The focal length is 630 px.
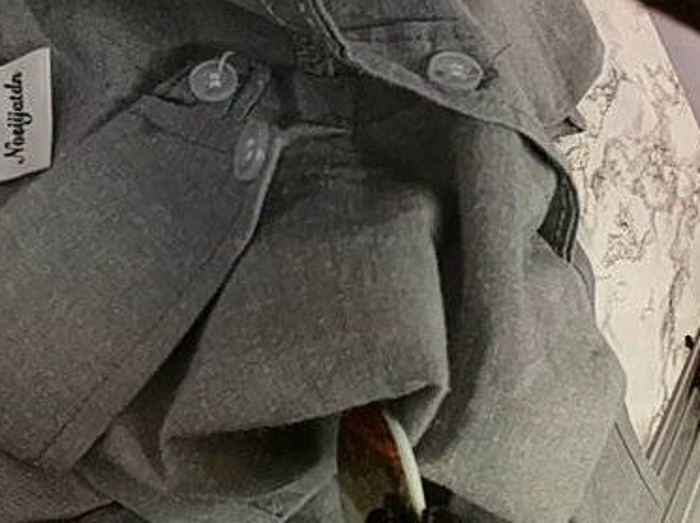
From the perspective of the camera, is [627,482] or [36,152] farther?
[627,482]

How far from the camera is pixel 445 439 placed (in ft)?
0.365

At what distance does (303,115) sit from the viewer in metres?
0.150

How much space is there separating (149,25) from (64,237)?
7.4 centimetres

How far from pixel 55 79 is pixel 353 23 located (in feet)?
0.270

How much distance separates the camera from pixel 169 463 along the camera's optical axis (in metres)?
0.113

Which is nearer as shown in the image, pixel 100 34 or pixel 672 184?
pixel 100 34

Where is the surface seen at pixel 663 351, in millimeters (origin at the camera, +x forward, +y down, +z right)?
(400, 66, 216)

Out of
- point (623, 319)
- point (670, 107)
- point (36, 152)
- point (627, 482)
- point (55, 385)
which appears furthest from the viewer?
point (670, 107)

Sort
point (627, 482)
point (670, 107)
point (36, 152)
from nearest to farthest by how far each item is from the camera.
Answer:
point (36, 152) → point (627, 482) → point (670, 107)

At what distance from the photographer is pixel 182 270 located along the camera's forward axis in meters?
0.122

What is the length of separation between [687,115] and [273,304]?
1.960 feet

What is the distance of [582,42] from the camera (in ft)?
0.986

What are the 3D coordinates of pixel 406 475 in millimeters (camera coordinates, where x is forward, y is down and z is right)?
(95, 33, 8)

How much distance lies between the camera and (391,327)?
4.27 inches

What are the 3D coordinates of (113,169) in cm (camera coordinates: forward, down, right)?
(12.9, -1.9, -5.1)

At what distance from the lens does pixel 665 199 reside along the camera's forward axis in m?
0.465

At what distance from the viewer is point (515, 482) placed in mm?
119

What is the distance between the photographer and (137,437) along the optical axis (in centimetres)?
11.5

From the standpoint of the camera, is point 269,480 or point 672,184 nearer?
point 269,480

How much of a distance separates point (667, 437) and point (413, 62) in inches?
13.92

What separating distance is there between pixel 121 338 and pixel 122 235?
0.84 inches

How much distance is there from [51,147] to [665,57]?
0.606m
